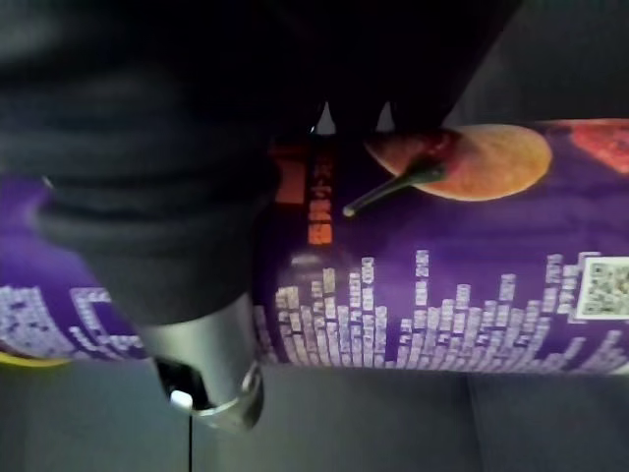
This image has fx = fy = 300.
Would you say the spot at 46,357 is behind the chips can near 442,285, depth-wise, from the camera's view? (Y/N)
Y
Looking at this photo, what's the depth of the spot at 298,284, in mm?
In this image, the depth of the spot at 298,284 is roughly 70 mm.
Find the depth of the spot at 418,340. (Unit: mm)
The distance between the lens and the spot at 418,340 is 73 mm.
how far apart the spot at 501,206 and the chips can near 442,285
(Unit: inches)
In the real scene, the spot at 501,206 and the chips can near 442,285 are separated by 0.9 in, point to point.
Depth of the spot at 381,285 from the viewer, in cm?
The camera sees the spot at 381,285 at a depth of 6.8 cm.
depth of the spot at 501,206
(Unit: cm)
In camera coordinates, the spot at 501,206 has a depth of 6.8 cm.
